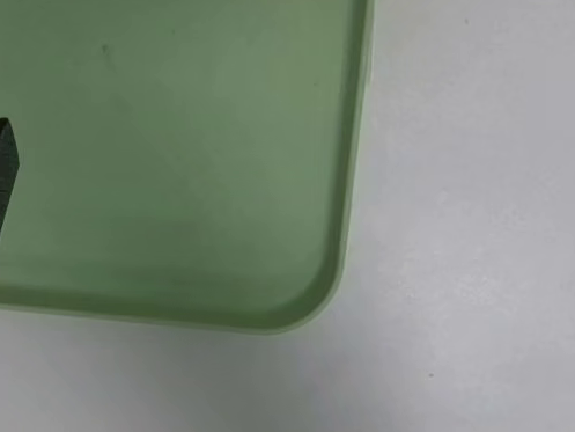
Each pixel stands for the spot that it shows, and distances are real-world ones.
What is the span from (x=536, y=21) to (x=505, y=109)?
0.039 m

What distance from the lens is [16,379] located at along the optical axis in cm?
34.5

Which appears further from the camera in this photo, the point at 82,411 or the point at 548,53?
the point at 82,411

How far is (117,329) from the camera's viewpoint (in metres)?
0.342

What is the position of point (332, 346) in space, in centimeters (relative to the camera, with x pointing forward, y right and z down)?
(34.6, 2.0, 5.9)

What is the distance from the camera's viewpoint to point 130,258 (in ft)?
1.092

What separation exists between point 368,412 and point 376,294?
0.057 metres

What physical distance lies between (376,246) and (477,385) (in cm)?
8.1

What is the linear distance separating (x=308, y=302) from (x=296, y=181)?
0.055 meters

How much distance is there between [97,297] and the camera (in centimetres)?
33.6

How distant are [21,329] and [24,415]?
42 millimetres

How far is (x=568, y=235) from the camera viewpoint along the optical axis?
0.339 m

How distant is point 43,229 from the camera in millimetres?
329

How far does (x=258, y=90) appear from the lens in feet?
1.046

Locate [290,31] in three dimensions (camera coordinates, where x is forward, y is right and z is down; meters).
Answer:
(0.314, 0.001, -0.078)

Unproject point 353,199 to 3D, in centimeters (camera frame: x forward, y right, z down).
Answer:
(33.2, 2.8, -0.7)

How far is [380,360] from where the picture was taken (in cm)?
34.8

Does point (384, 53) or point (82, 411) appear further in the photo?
point (82, 411)

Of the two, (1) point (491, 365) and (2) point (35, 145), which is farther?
(1) point (491, 365)

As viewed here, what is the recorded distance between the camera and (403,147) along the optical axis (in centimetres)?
32.8

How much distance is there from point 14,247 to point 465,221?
200 millimetres
